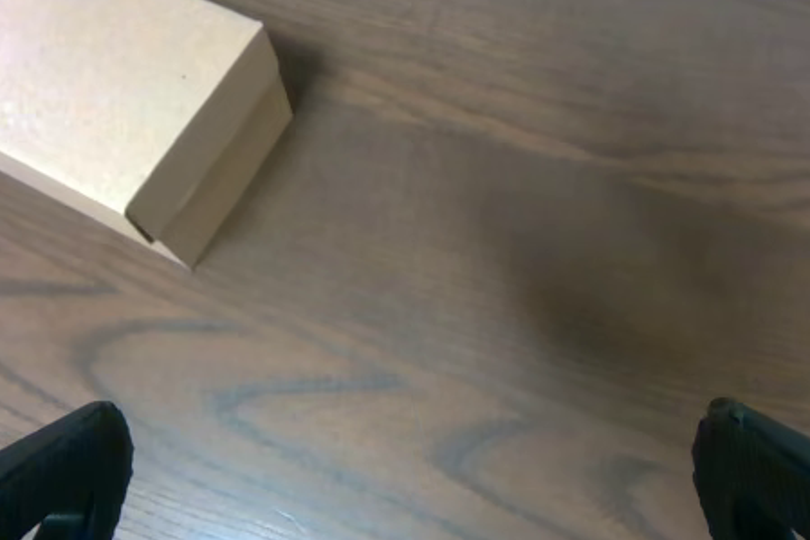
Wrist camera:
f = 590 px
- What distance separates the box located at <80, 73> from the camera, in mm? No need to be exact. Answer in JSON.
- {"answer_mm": 317}
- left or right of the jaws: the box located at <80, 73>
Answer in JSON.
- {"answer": "left"}
